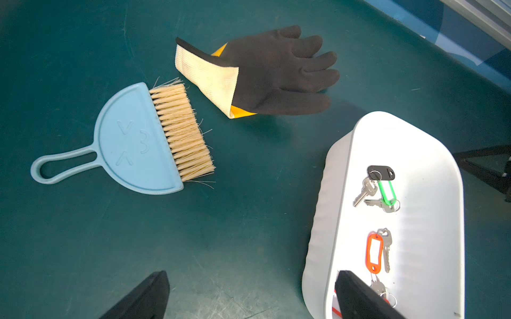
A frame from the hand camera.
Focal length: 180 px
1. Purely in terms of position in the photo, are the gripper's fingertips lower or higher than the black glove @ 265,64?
In the photo, the gripper's fingertips appear lower than the black glove @ 265,64.
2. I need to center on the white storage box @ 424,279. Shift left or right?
Looks like right.
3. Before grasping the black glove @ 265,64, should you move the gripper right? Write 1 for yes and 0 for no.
1
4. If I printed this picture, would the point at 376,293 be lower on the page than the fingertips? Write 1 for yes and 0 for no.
1.
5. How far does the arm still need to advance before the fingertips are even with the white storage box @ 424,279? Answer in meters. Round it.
0.07 meters ahead.
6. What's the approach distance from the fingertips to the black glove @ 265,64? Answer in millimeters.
Still 194 millimeters.
